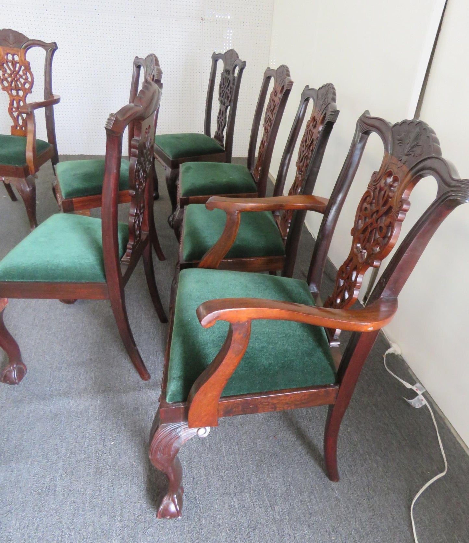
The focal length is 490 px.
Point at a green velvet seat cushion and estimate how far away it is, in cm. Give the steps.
Position in the image: (267, 339)
Edge pixels: (174, 321), (330, 355)
Size in the image = √((330 − 174)² + (355 − 321)²) = 160 px
Physical size ≈ 40.9 cm
Depth = focal length × physical size / size in the image = 490 × 40.9 / 160 = 125.3 cm
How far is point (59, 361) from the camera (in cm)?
175.6
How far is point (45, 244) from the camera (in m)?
1.54
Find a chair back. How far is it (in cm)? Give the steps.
Position in the image: (135, 174)
Edge pixels: (114, 271), (145, 79)
Size in the image = √((145 − 114)² + (271 − 79)²) = 194 px
Physical size ≈ 57.1 cm
Depth = focal length × physical size / size in the image = 490 × 57.1 / 194 = 144.2 cm
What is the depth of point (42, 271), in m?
1.45
